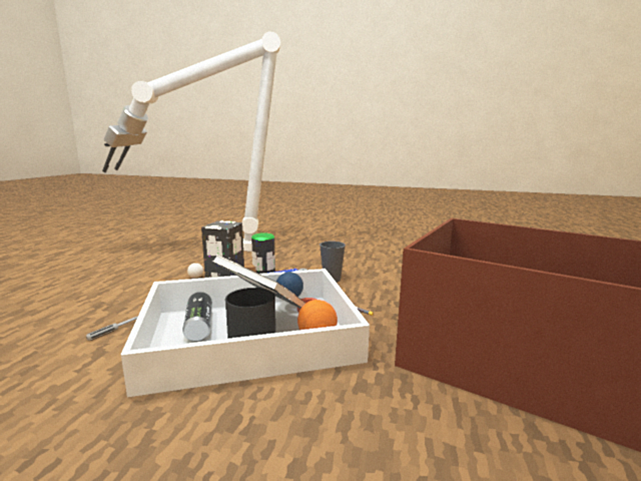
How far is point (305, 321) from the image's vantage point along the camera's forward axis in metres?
0.71

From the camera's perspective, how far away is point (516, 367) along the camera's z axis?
1.811 ft

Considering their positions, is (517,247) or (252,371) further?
(517,247)

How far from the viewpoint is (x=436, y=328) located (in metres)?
0.61

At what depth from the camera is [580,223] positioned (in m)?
1.83

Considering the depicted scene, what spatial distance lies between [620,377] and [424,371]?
0.27 m

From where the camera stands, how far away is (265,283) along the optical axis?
2.110 feet

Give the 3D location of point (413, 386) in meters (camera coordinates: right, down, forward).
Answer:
(0.153, 0.240, 0.614)

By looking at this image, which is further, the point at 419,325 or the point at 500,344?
the point at 419,325

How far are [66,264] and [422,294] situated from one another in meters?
1.12

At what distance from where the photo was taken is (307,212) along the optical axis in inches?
79.64

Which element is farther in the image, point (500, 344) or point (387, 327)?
point (387, 327)

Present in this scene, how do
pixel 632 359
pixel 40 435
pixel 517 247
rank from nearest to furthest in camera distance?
pixel 632 359, pixel 40 435, pixel 517 247

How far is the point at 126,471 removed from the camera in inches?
17.79

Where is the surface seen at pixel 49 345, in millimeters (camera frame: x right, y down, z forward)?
(-526, 203, 721)

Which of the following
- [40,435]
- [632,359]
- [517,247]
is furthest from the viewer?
[517,247]

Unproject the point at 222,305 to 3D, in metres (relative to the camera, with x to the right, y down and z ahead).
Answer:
(-0.232, 0.154, 0.885)

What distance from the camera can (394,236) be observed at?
1.55 m

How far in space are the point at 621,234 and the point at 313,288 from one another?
4.941ft

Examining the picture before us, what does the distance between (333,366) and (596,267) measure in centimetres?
54.0

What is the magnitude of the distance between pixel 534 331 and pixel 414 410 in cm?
20.9

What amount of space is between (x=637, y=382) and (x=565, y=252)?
319mm

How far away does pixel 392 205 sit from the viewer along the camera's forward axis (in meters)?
2.26
